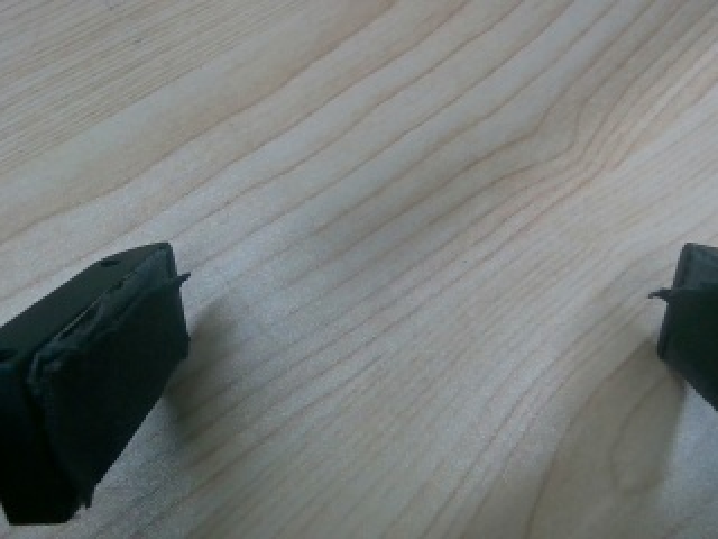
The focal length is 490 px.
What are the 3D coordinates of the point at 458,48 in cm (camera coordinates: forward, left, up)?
(12.6, -2.6, 5.8)

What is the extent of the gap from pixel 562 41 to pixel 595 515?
0.11m

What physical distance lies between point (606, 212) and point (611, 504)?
0.06 m

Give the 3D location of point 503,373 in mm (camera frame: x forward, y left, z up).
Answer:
(96, -29, -21)

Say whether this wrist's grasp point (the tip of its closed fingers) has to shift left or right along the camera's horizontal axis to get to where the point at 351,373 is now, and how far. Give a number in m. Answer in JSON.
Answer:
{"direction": "left", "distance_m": 0.018}

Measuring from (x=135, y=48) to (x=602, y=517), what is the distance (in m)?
0.15

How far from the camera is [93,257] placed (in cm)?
10.9

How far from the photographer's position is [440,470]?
91 mm

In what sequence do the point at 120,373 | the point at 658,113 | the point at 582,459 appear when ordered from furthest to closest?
the point at 658,113 → the point at 582,459 → the point at 120,373

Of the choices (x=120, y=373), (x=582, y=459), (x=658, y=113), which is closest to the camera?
(x=120, y=373)

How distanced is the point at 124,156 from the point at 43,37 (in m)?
0.05

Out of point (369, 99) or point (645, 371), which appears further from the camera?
point (369, 99)

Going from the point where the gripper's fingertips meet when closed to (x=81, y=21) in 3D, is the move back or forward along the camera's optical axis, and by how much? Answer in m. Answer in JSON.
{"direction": "forward", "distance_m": 0.022}

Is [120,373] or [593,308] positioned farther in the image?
[593,308]

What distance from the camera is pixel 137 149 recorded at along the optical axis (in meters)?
0.12

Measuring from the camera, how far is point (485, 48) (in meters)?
0.12

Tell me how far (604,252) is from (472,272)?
3.0 centimetres

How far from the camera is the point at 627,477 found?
0.290ft

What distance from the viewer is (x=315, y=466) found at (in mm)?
92

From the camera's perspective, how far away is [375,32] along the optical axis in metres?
0.13

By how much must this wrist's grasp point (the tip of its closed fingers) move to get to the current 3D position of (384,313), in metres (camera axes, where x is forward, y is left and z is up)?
(-0.009, 0.011, -0.007)

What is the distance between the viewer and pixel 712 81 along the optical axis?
11.9 centimetres

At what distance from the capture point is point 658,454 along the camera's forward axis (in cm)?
8.9

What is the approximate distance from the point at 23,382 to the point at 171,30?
0.354 feet

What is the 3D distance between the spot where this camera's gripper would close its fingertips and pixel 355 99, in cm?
4.8

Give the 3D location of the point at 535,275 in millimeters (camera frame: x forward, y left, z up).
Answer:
(103, -38, -1)
